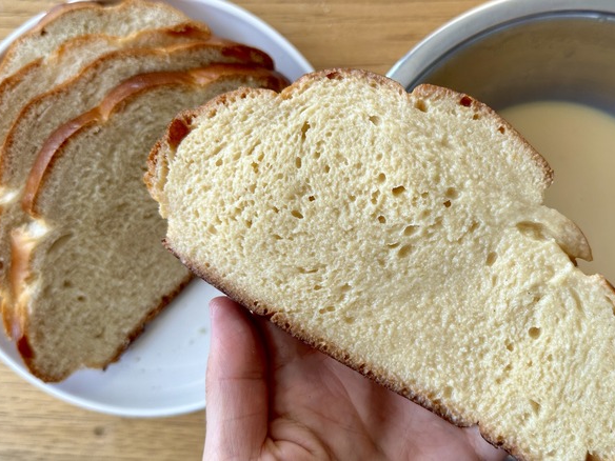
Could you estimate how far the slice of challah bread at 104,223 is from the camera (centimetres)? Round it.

35 cm

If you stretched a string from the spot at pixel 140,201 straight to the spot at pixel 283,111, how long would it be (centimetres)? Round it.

9 cm

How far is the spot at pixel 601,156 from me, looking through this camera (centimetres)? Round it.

34 cm

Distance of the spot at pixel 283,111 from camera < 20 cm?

nope

